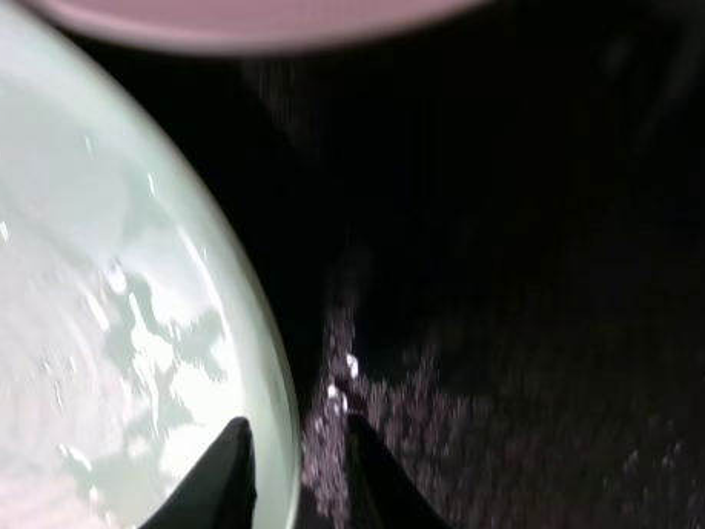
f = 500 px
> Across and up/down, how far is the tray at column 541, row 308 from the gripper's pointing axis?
The alignment correction needed for the tray at column 541, row 308 in the gripper frame is 5.2 cm right and 2.2 cm up.
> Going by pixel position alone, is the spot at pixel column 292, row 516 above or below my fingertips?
In the picture, the spot at pixel column 292, row 516 is below the fingertips.
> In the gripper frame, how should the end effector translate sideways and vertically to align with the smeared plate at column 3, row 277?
The gripper should go 6.7 cm left and 2.2 cm up.
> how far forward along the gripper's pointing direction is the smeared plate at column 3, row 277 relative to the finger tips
Roughly 3.3 cm.
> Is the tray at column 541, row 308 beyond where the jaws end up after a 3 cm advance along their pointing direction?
No.
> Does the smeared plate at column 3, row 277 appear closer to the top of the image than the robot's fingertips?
Yes.
